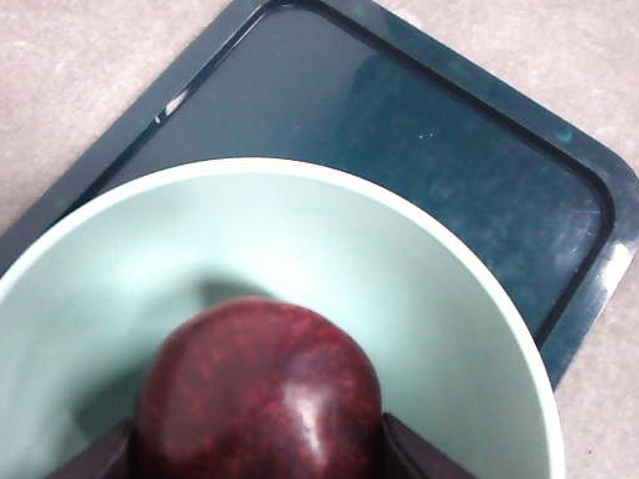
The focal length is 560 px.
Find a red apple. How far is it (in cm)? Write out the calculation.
Location: (259, 405)
Edge pixels: (137, 431), (378, 436)
Apparent size = √((378 - 137)² + (436 - 431)²) = 241 px
Real size ≈ 4.7 cm
Distance from the camera = focal length × real size / apparent size = 560 × 4.7 / 241 = 10.9 cm
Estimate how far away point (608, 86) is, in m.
0.211
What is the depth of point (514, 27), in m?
0.218
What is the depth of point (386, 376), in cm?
15.0
